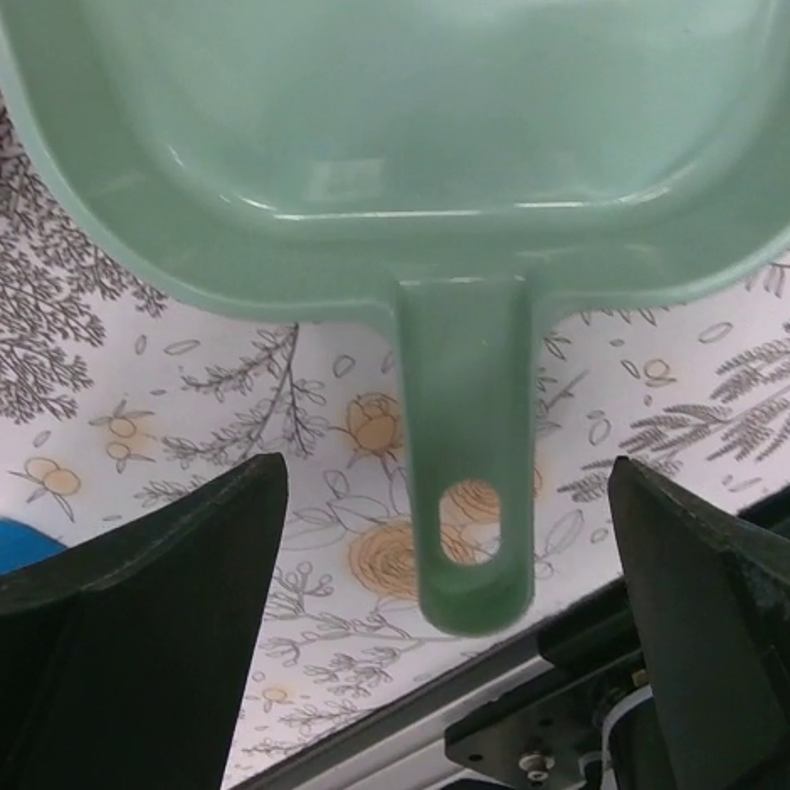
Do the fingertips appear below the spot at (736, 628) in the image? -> No.
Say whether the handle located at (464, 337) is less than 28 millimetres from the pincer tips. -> No.
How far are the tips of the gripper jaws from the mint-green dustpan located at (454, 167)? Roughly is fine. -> 7 centimetres.
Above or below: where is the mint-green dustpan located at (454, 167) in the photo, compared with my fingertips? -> Above.
